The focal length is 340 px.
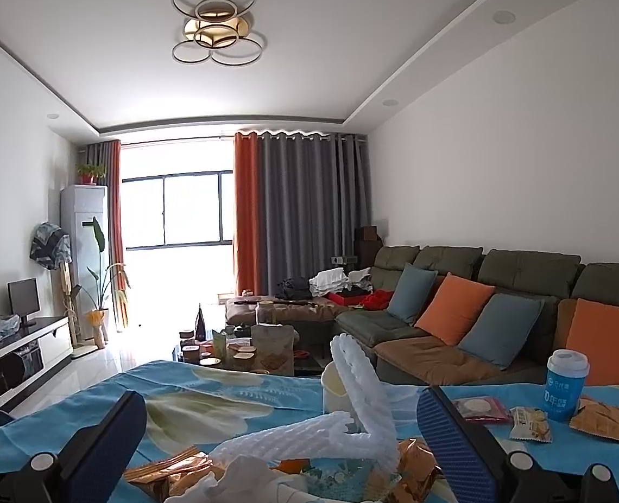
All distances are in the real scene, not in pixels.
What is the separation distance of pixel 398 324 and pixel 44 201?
3.177 metres

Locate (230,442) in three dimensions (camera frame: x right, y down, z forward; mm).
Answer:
(-49, 119, 181)

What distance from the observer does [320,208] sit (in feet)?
12.198

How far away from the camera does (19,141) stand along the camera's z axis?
6.236 ft

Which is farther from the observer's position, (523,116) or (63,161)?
(63,161)

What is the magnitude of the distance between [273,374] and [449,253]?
1542 mm

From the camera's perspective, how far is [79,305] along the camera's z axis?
2545 millimetres

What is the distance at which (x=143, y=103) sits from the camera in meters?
2.616

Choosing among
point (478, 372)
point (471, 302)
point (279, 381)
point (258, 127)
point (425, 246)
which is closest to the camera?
point (279, 381)

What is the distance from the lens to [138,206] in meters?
3.559

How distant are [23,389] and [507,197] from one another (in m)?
3.272

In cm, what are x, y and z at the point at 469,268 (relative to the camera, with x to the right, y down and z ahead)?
(99.1, 7.8, 189.5)

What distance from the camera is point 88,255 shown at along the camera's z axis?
269.3 centimetres

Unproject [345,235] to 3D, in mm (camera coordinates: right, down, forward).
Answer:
(402, -187, 3773)

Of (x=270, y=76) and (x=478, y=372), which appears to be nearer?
(x=478, y=372)

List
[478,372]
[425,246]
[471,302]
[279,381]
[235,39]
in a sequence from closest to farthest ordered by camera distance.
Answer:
[279,381]
[478,372]
[471,302]
[235,39]
[425,246]

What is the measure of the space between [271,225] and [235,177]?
664 millimetres

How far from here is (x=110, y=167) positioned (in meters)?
3.126

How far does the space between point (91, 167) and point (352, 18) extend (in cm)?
281.4

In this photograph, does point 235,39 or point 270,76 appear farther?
point 270,76

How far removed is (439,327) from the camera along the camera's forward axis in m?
1.699

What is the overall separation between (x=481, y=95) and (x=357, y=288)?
187.4 cm

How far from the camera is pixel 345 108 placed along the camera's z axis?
3259 millimetres
